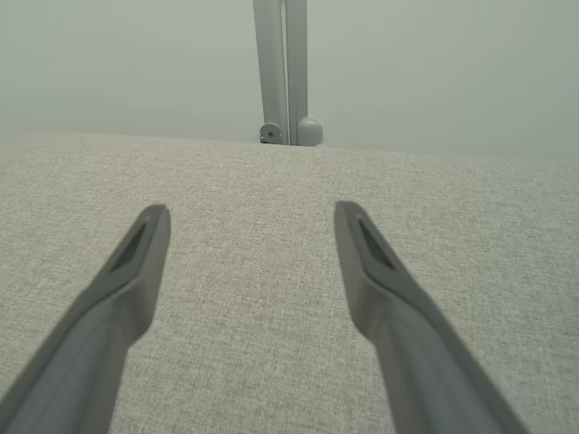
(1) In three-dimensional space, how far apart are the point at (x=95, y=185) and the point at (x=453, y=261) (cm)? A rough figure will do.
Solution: 25 centimeters.
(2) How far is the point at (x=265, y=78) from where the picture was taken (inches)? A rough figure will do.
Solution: 25 inches.
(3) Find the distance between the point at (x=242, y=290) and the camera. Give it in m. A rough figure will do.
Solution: 0.22 meters.
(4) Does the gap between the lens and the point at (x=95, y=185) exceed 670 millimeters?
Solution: No.
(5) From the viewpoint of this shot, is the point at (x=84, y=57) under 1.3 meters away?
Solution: Yes.
